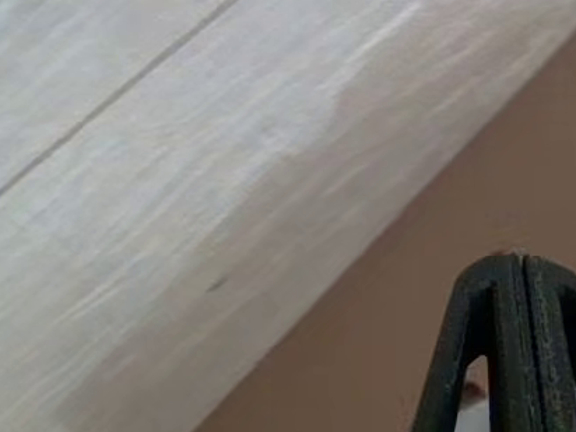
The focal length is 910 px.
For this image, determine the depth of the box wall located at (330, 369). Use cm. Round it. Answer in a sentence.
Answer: The distance between the lens and the box wall located at (330, 369) is 34 centimetres.
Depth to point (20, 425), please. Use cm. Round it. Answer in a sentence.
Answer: The depth of point (20, 425) is 39 centimetres.
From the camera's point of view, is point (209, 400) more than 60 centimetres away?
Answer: No
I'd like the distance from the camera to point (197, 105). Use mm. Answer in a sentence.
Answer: In this image, the depth of point (197, 105) is roughly 350 millimetres.
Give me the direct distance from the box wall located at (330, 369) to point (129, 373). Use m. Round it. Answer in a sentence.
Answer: Going straight from the box wall located at (330, 369) to point (129, 373) covers 0.09 metres.
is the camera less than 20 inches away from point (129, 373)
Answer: Yes
